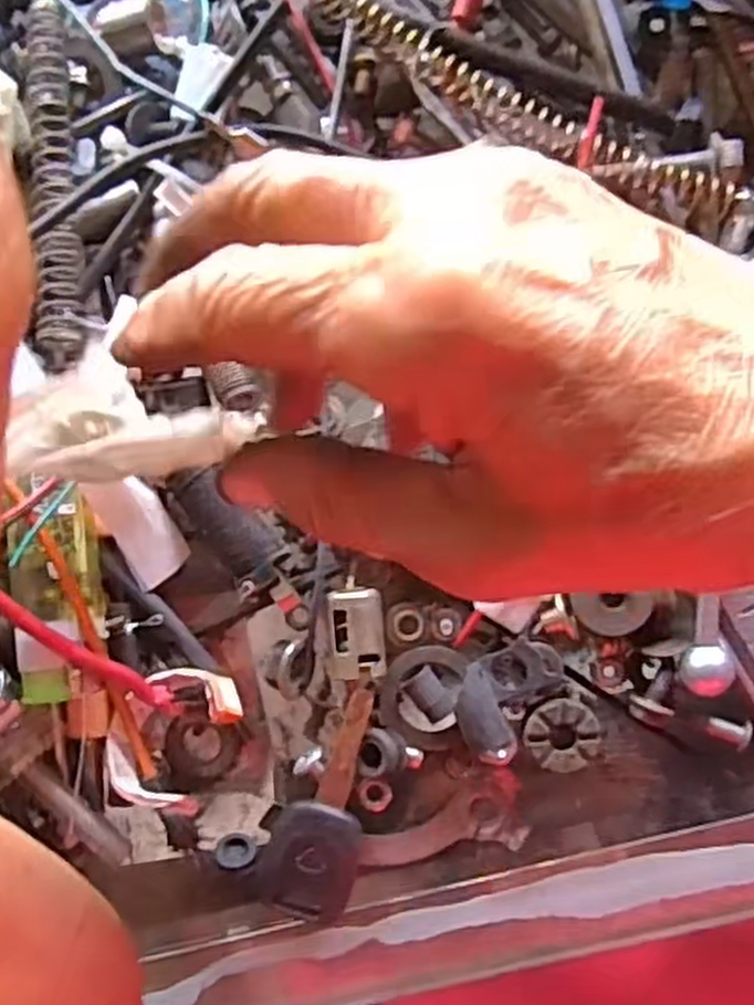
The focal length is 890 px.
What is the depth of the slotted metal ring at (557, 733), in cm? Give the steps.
Endpoints: (521, 733), (604, 733)
Actual span ≈ 2.5 cm
Apparent span = 604 - 521 = 83 px
Distance from the camera = focal length · actual span / apparent span = 890 · 2.5 / 83 = 26.8 cm
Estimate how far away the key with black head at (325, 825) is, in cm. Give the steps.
Endpoints: (370, 683), (293, 913)
Actual span ≈ 7.4 cm
Apparent span = √((370 - 293)² + (913 - 683)²) = 243 px
Distance from the camera = focal length · actual span / apparent span = 890 · 7.4 / 243 = 27.1 cm
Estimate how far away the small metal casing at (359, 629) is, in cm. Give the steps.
Endpoints: (351, 586), (357, 681)
Actual span ≈ 2.8 cm
Apparent span = √((357 - 351)² + (681 - 586)²) = 95 px
Distance from the camera = focal length · actual span / apparent span = 890 · 2.8 / 95 = 26.2 cm
